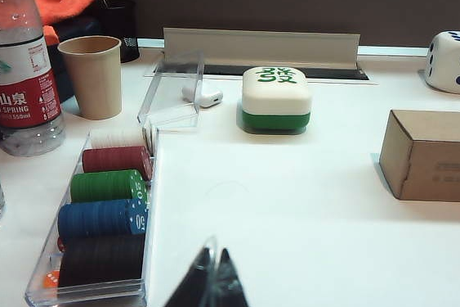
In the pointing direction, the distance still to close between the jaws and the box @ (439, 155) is 22 centimeters.
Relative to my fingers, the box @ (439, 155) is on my right.
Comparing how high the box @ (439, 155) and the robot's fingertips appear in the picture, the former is higher.
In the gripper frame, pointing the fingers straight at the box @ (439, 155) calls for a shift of 18 centimeters to the right and 12 centimeters down.
